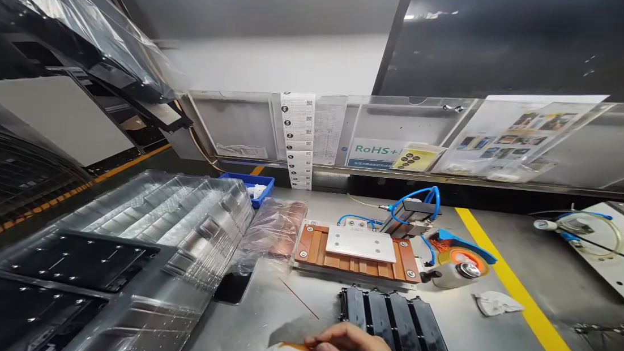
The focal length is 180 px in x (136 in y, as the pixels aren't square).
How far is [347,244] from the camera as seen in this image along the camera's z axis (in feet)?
1.511

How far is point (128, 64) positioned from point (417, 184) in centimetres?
126.4

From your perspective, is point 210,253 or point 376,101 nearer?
point 210,253

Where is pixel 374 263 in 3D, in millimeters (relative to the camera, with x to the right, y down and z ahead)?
(158, 296, 449)

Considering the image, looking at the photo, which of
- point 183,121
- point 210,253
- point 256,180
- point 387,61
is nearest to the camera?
point 210,253

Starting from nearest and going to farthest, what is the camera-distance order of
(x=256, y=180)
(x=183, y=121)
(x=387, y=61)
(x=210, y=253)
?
(x=210, y=253)
(x=387, y=61)
(x=183, y=121)
(x=256, y=180)

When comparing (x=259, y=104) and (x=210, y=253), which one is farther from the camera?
(x=259, y=104)

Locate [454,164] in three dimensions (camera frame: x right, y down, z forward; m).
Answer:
(0.441, -0.045, 0.585)

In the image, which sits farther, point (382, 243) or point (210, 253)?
point (382, 243)

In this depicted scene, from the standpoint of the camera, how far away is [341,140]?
0.585 metres

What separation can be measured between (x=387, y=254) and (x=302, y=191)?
0.496 metres

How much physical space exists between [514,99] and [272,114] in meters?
0.584

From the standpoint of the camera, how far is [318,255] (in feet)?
1.497

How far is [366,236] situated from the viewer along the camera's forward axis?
48.8cm

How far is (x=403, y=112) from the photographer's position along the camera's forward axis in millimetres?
492

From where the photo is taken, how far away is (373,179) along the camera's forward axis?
3.639 ft

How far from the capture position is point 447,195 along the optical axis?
1.555 metres

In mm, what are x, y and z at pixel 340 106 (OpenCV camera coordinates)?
(74, -245, 500)

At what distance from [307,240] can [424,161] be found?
0.478 meters

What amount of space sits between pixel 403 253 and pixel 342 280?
0.191 meters

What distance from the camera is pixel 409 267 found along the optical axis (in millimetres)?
443

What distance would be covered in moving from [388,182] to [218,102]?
0.955m

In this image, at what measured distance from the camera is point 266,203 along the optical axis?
0.665m
